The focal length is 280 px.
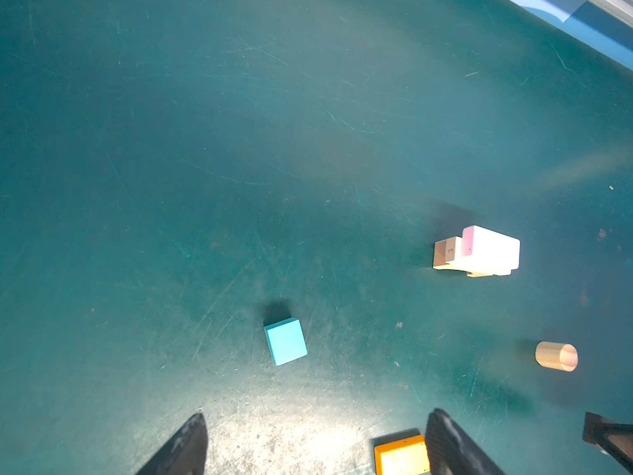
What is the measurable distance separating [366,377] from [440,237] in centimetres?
17.5

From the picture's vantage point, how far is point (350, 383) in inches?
10.79

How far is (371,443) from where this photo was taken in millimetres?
270

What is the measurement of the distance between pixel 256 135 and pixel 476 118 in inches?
11.41

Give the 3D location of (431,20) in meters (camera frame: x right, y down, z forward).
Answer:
(0.148, -0.257, 0.384)

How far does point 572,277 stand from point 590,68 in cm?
32.0

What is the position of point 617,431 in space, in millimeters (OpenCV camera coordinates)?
(310, 184, 269)

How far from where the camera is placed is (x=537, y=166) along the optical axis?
15.83 inches

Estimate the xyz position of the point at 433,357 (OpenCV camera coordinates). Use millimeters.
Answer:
(133, 129, 307)

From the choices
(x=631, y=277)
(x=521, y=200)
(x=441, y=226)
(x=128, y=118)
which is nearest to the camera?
(x=128, y=118)

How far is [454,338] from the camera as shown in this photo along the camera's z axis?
1.047 feet

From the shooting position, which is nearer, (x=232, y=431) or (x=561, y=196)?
(x=232, y=431)

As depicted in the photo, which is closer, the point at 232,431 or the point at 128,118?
the point at 232,431

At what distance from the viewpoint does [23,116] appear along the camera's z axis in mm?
236

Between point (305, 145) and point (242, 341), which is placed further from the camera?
point (305, 145)

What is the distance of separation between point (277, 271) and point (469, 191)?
0.26 metres

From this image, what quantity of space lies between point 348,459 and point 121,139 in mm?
351

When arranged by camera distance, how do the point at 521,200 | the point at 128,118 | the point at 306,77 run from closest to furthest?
1. the point at 128,118
2. the point at 306,77
3. the point at 521,200

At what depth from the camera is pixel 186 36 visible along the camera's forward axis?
28.6cm

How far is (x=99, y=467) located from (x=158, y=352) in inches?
3.53

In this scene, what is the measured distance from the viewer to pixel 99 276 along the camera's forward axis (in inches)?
9.05

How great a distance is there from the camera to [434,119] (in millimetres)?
361

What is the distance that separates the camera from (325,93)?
321mm
